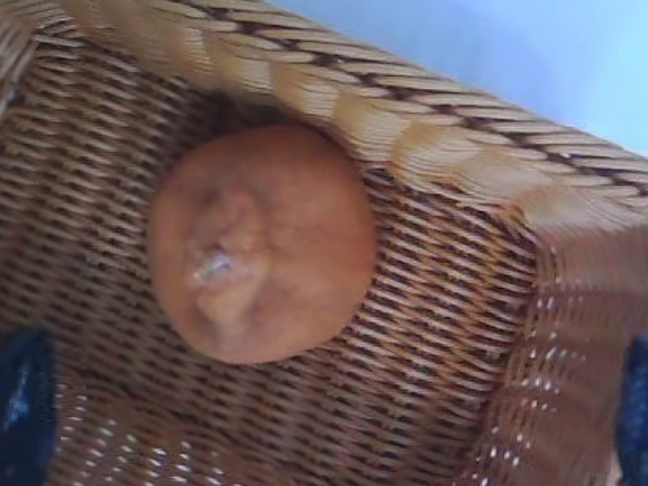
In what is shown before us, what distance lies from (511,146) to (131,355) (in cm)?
17.3

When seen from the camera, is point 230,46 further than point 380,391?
No

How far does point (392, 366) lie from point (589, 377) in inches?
3.02

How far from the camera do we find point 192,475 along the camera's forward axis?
0.30 metres

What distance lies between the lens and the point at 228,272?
0.26m

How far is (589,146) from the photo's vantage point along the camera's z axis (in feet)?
0.71

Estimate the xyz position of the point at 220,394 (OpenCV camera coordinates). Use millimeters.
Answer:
(-39, 59, 312)

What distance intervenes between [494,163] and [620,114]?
100 mm

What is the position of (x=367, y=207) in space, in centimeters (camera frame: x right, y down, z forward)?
(1.7, -1.3, 29.6)

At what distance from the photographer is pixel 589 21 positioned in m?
0.30

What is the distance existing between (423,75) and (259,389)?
5.86 inches

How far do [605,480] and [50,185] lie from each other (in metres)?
0.22

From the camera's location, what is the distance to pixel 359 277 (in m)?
0.29

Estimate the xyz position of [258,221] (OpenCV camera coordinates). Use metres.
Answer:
(-0.021, -0.007, 0.260)

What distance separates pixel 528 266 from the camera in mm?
299

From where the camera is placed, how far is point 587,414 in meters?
0.26

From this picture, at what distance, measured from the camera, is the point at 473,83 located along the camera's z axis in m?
0.30

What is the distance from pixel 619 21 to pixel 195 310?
19.7 centimetres

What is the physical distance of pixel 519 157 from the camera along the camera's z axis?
0.22 m
